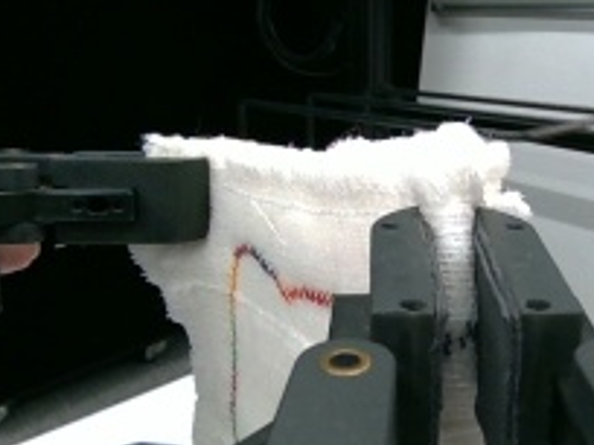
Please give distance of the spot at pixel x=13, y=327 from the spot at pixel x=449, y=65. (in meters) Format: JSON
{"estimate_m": 1.22}

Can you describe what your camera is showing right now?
Your black gripper jaws are holding one side of a white cloth with colourful stitching, while another black clamp-like tool holds its left side against a dark background.

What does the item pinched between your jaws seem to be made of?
It seems to be made of soft woven fabric with a fuzzy, frayed edge.

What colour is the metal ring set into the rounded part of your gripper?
Brass or gold.

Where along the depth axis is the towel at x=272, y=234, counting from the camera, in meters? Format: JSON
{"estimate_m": 0.16}

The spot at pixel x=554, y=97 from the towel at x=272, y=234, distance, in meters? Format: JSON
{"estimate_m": 1.45}

